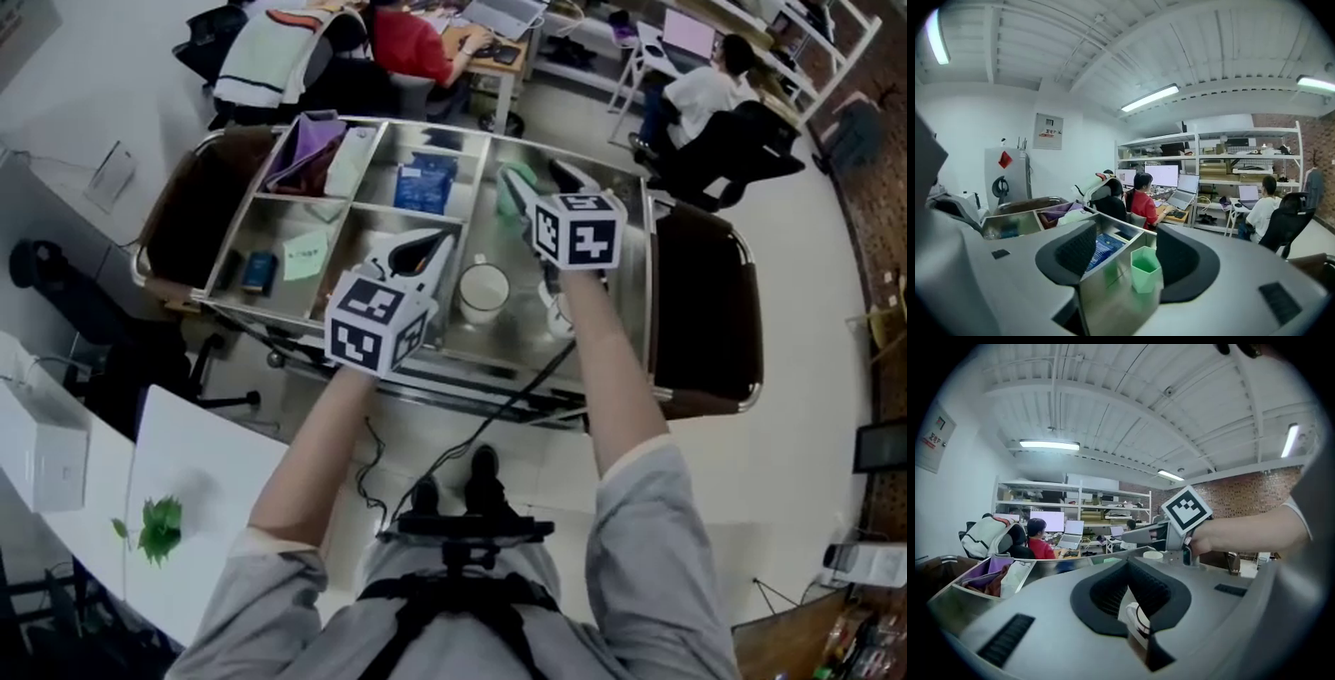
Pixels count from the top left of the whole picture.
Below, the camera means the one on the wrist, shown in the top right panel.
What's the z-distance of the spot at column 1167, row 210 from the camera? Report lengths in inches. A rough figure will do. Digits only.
43
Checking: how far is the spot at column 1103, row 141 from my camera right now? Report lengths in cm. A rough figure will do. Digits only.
266
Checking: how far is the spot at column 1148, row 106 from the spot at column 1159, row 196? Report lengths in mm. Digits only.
2311
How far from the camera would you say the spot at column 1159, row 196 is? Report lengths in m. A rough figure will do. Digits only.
1.58
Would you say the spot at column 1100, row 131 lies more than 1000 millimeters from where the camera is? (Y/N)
Y
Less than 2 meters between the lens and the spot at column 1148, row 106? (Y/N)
N
